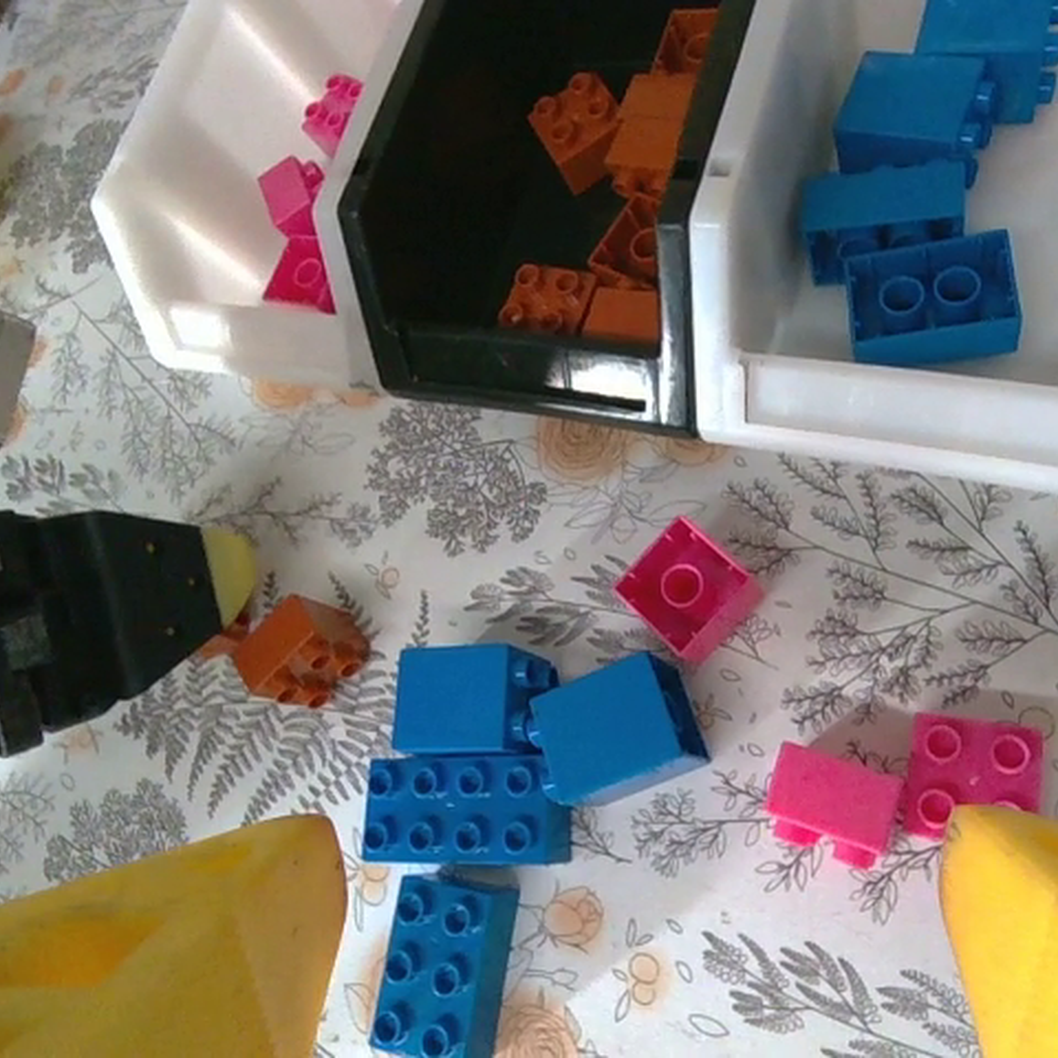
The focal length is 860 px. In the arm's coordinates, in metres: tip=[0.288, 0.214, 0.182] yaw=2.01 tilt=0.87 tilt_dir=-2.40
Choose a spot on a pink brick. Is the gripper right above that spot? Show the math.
Pink brick: pixel (686, 589)
Where the gripper would land: (842, 861)
Offset right in the picture ~ -0.035 m
Offset up in the picture ~ 0.077 m
Picture right, in the arm's axes = (cos(yaw), sin(yaw)) = (cos(2.01), sin(2.01)) = (-0.425, 0.905)
Picture up, in the arm's axes = (-sin(yaw), cos(yaw)) = (-0.905, -0.425)
Move = offset right * picture right + offset up * picture up = -0.035 * (-0.425, 0.905) + 0.077 * (-0.905, -0.425) = (-0.055, -0.064) m
New position = tip + move = (0.288, 0.214) + (-0.055, -0.064) = (0.233, 0.150) m
Length of the move = sqrt((-0.055)**2 + (-0.064)**2) = 0.084 m
Lined up (within 0.02 m)? 0.084 >= 0.02, so no
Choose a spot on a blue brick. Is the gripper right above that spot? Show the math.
Blue brick: pixel (452, 935)
Where the gripper would land: (842, 861)
Offset right in the picture ~ -0.109 m
Offset up in the picture ~ -0.018 m
Picture right, in the arm's axes = (cos(yaw), sin(yaw)) = (cos(2.01), sin(2.01)) = (-0.425, 0.905)
Picture up, in the arm's axes = (-sin(yaw), cos(yaw)) = (-0.905, -0.425)
Move = offset right * picture right + offset up * picture up = -0.109 * (-0.425, 0.905) + (-0.018) * (-0.905, -0.425) = (0.063, -0.091) m
New position = tip + move = (0.288, 0.214) + (0.063, -0.091) = (0.351, 0.123) m
Length of the move = sqrt(0.063**2 + (-0.091)**2) = 0.111 m
Lined up (within 0.02 m)? 0.111 >= 0.02, so no
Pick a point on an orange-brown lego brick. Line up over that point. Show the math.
Orange-brown lego brick: pixel (309, 644)
Where the gripper would land: (842, 861)
Offset right in the picture ~ -0.163 m
Offset up in the picture ~ 0.071 m
Picture right, in the arm's axes = (cos(yaw), sin(yaw)) = (cos(2.01), sin(2.01)) = (-0.425, 0.905)
Picture up, in the arm's axes = (-sin(yaw), cos(yaw)) = (-0.905, -0.425)
Move = offset right * picture right + offset up * picture up = -0.163 * (-0.425, 0.905) + 0.071 * (-0.905, -0.425) = (0.005, -0.178) m
New position = tip + move = (0.288, 0.214) + (0.005, -0.178) = (0.293, 0.036) m
Length of the move = sqrt(0.005**2 + (-0.178)**2) = 0.178 m
Lined up before moving (within 0.02 m)? 0.178 >= 0.02, so no
